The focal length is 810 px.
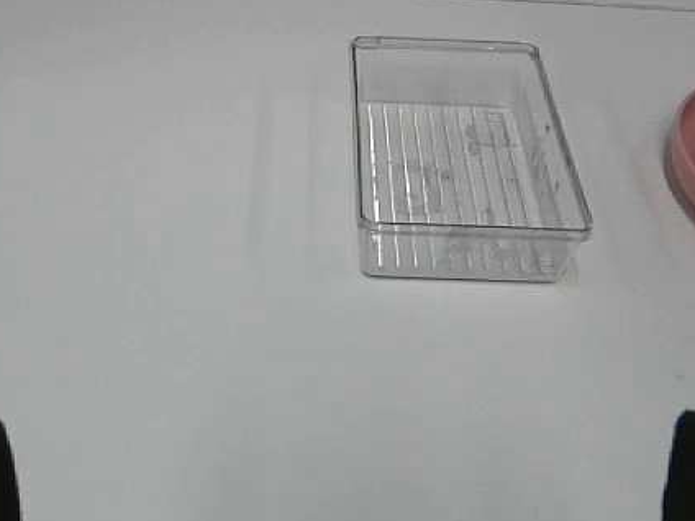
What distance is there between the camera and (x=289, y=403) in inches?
16.32

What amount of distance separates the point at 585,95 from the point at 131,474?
434mm

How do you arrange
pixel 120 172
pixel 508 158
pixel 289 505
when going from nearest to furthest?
pixel 289 505, pixel 120 172, pixel 508 158

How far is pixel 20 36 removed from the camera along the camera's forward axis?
612mm

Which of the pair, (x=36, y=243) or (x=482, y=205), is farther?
(x=482, y=205)

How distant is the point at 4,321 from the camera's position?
434 mm

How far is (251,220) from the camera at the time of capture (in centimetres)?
50.3

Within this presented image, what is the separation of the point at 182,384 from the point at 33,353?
0.080 m

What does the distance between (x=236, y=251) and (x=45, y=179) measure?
5.34 inches

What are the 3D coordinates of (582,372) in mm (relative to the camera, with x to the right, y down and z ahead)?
(129, 61, 445)

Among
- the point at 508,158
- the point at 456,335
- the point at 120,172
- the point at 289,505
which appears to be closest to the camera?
the point at 289,505

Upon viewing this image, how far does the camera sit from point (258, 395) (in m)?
0.417

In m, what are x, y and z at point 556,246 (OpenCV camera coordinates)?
(0.120, -0.008, 0.465)

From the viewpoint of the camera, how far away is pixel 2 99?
1.840 feet

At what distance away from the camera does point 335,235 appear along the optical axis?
0.501m

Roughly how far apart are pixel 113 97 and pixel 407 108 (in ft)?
0.690

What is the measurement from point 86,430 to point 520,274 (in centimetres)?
25.8

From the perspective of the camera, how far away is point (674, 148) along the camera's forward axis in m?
0.556

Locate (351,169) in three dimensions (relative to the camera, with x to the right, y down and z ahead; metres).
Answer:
(0.003, -0.061, 0.543)

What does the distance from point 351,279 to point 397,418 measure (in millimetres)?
97

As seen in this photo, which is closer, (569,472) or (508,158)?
(569,472)

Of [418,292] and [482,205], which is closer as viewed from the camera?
[418,292]

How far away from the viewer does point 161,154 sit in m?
0.537
